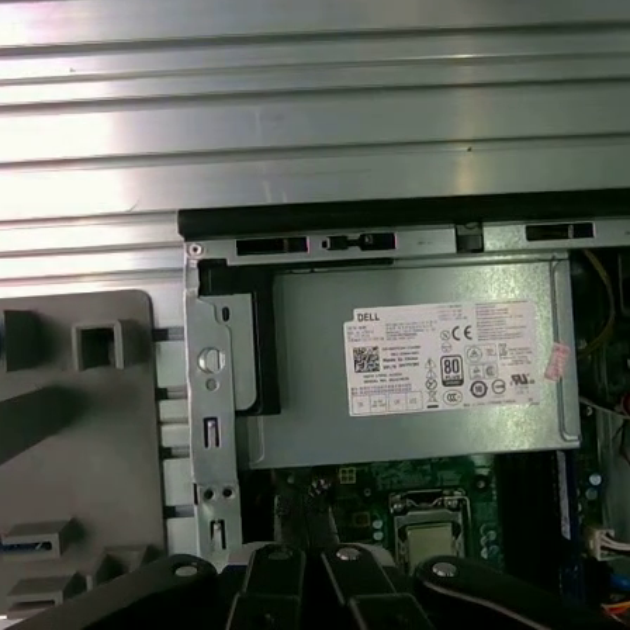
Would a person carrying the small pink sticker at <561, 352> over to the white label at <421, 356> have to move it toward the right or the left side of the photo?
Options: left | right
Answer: left
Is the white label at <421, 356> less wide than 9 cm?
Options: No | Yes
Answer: Yes
